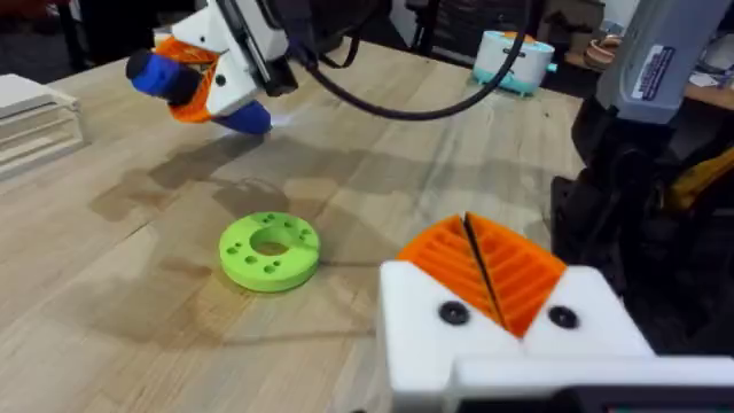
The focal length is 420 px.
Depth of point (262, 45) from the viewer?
13.4 inches.
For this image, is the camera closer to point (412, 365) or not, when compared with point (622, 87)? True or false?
True.
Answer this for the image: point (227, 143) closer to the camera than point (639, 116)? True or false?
False.
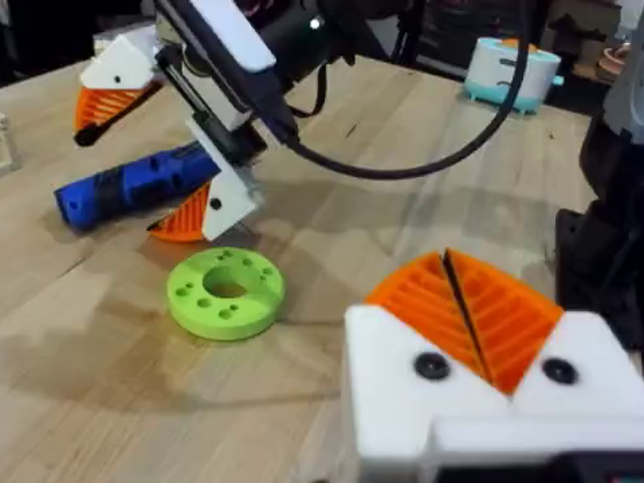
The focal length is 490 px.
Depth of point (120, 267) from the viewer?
15.7 inches.
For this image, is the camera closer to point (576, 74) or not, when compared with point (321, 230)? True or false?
False.
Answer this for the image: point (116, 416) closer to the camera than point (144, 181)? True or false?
True.
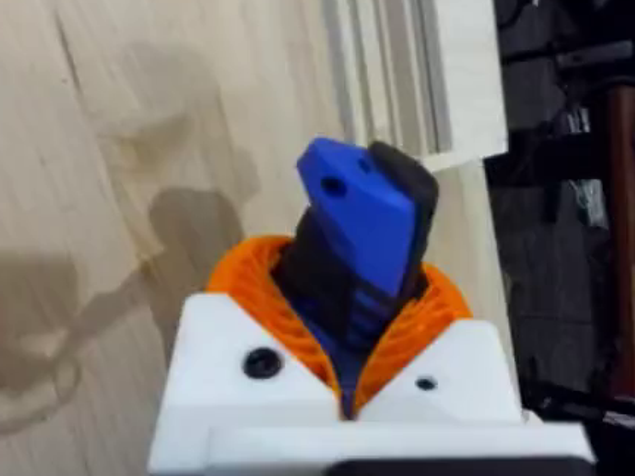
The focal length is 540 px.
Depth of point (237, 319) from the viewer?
6.1 inches.
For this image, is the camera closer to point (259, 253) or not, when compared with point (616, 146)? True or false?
True.
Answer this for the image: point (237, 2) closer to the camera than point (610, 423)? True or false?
True.
